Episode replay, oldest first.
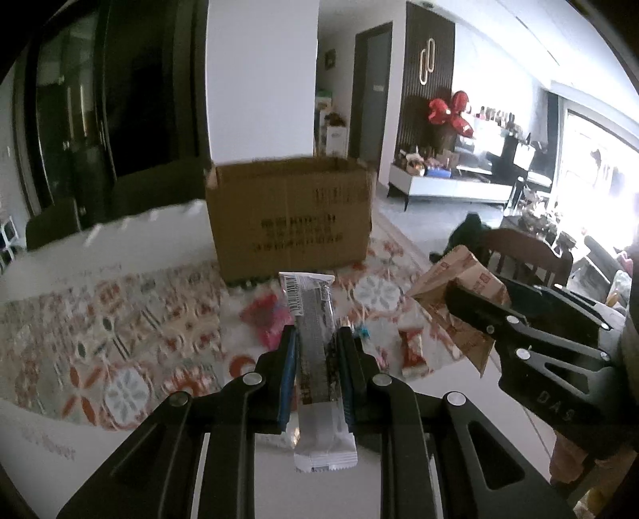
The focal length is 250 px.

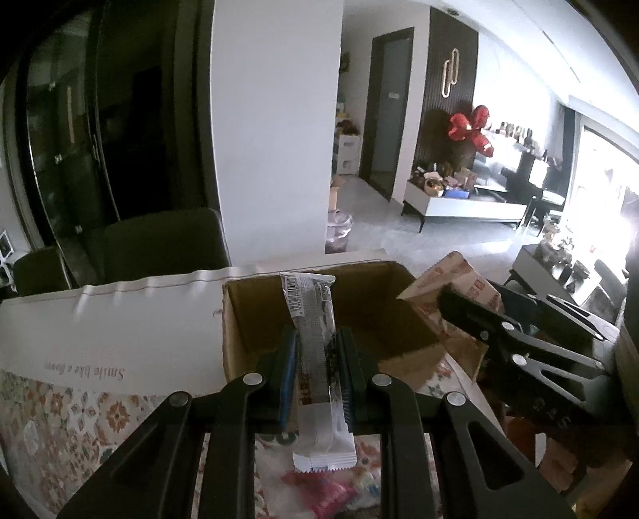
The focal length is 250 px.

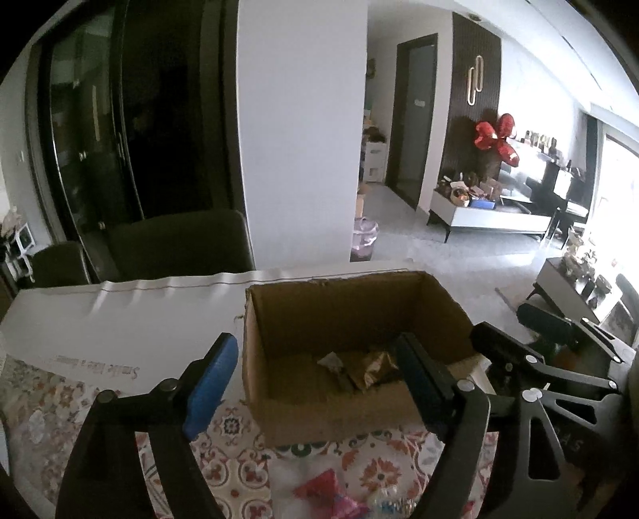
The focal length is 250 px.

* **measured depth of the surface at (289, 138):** 1.026 m
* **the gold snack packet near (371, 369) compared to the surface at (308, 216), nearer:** The gold snack packet near (371, 369)
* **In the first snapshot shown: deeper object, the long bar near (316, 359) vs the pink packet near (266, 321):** The pink packet
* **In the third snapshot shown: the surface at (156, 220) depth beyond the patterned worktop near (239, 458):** 0.285 m
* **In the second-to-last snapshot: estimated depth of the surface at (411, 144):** 2.056 m
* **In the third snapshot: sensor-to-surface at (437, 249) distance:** 1.984 m
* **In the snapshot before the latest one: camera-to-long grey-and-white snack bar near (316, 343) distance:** 0.117 m
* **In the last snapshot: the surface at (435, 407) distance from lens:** 0.071 m
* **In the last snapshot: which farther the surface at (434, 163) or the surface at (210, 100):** The surface at (434, 163)
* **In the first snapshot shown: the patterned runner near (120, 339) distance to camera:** 0.260 m
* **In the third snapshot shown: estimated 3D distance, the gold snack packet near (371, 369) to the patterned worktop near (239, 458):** 0.214 m
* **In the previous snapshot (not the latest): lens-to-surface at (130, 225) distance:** 0.480 m
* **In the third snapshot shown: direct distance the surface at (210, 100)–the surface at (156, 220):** 0.860 m
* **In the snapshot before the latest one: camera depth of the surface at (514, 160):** 2.208 m
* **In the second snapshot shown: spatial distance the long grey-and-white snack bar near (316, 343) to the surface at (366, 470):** 0.256 m
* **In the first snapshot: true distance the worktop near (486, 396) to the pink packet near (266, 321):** 0.293 m
